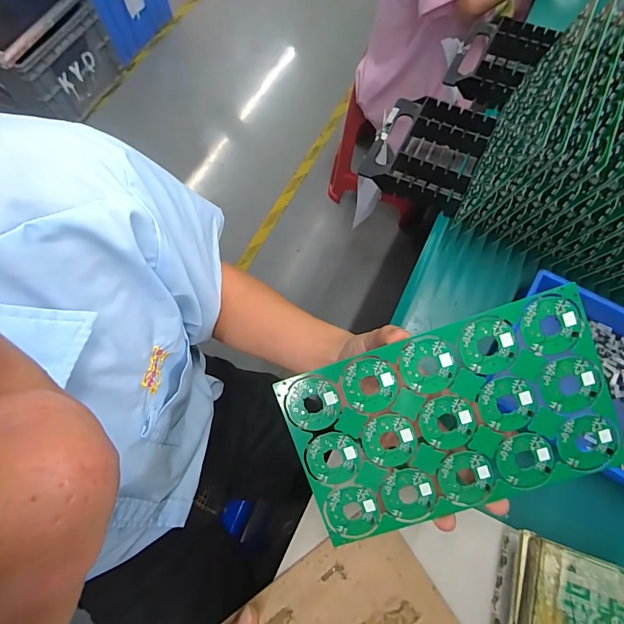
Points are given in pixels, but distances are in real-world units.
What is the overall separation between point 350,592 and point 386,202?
1142 mm

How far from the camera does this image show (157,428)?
0.330 meters

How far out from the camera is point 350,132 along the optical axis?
3.535ft

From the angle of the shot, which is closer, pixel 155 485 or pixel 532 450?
pixel 532 450

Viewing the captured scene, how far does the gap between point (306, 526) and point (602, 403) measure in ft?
0.834

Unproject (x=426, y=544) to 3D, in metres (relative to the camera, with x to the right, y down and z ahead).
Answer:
(0.099, 0.202, 0.321)

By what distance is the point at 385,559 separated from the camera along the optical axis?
0.313 meters

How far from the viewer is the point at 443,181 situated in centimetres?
44.6

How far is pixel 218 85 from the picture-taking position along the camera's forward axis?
1677 millimetres

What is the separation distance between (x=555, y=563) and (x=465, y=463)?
0.096 m

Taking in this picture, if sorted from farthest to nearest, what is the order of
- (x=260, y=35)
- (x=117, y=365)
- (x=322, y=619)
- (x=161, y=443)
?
(x=260, y=35)
(x=161, y=443)
(x=322, y=619)
(x=117, y=365)

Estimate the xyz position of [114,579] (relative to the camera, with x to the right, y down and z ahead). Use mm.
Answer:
(-266, 360, 494)

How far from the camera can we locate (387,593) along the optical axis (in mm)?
304

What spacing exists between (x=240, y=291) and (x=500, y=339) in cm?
27.7

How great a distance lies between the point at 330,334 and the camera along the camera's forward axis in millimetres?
394

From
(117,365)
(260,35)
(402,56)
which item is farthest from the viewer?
(260,35)

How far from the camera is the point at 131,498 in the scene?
1.184ft

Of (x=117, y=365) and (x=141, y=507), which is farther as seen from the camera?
(x=141, y=507)

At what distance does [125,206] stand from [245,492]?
48.8cm

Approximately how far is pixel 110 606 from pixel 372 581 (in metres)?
0.382

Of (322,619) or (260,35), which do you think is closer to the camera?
(322,619)

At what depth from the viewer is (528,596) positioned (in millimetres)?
262

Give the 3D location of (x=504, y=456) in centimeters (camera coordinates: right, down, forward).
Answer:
(13.6, 10.3, 26.4)
